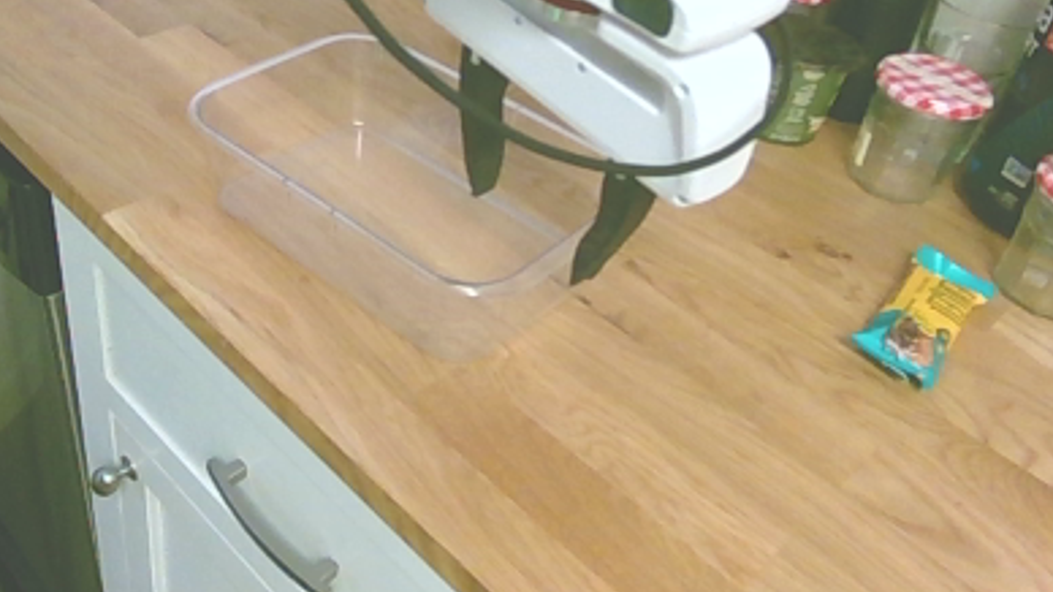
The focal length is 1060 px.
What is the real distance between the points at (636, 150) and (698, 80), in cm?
5.7
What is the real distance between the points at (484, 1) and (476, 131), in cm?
8.3
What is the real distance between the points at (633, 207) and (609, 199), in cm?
1.8
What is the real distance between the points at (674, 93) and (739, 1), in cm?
4.5
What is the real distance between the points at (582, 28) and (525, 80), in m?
0.050
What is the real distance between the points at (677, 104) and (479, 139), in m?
0.162
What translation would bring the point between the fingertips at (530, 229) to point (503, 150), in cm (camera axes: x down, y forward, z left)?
-4.5, 0.9, 1.4
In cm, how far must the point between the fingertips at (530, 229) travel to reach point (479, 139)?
5.8
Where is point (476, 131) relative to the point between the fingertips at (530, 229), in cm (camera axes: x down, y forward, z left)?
-5.4, -0.9, 3.1
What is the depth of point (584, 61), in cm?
48.1
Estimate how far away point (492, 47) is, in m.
0.533
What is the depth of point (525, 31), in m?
0.508
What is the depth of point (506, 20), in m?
0.517
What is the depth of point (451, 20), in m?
0.553
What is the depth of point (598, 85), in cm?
47.9
